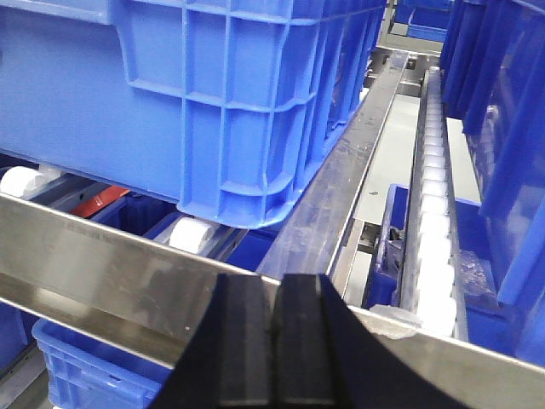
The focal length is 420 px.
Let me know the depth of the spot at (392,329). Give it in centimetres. 20.9 cm
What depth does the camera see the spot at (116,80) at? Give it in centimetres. 26.8 cm
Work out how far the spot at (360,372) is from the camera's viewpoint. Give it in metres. 0.070 m
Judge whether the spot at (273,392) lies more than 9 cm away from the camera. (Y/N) N
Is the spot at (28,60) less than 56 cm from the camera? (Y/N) Y
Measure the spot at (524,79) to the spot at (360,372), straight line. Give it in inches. 12.5 in
